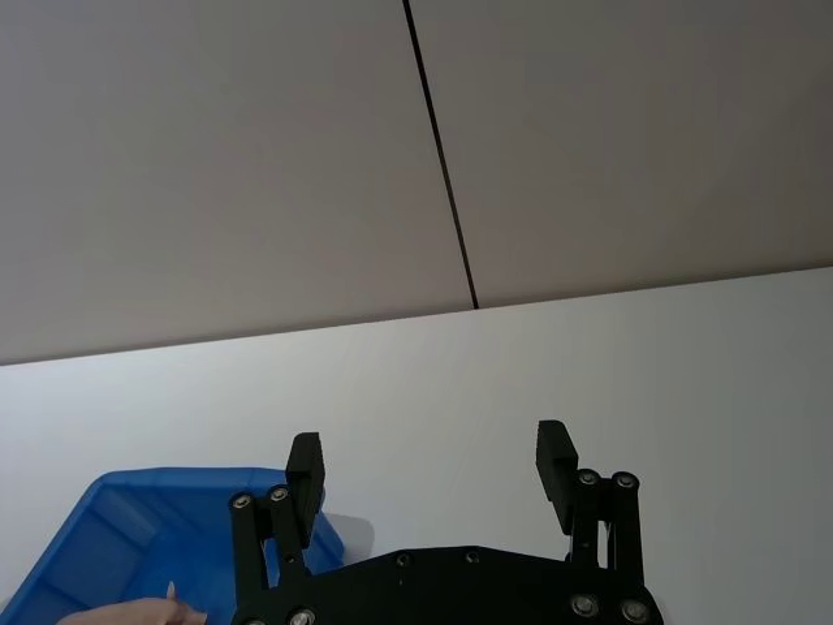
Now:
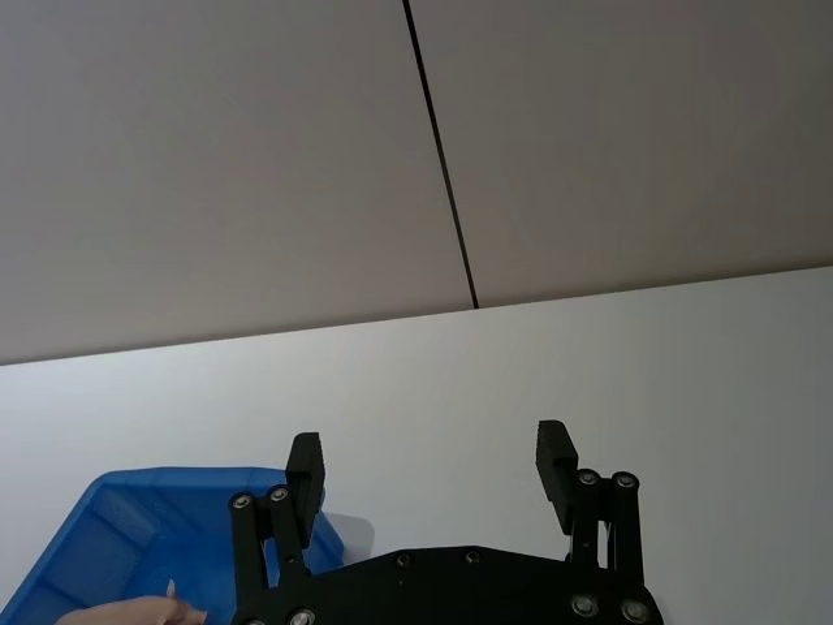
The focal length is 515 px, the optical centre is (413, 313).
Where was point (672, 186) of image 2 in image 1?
[673, 186]
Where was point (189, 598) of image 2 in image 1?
[189, 599]
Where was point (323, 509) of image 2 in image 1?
[323, 509]
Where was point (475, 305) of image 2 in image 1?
[475, 305]
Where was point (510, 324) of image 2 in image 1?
[511, 325]
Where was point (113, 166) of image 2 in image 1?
[114, 166]
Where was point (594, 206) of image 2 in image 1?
[595, 206]
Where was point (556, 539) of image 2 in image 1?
[556, 539]
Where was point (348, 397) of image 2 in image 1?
[348, 398]
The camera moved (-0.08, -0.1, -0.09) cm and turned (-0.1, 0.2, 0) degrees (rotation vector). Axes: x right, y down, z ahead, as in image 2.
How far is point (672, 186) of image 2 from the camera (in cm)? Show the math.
Same point in image 1: (673, 186)
Lens distortion: small
Corrected for the turn = (673, 186) rotated by (0.1, -0.2, 0) degrees = (671, 185)
Shift in x = 671 - 672 = -1 px, too small to triangulate
Estimated depth ~ 40.1 cm
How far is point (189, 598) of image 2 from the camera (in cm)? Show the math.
Same point in image 1: (189, 599)
Lens distortion: small
Corrected for the turn = (189, 599) rotated by (0.1, -0.2, 0) degrees = (187, 598)
Shift in x = 187 - 189 = -2 px, too small to triangulate
Estimated depth ~ 34.9 cm
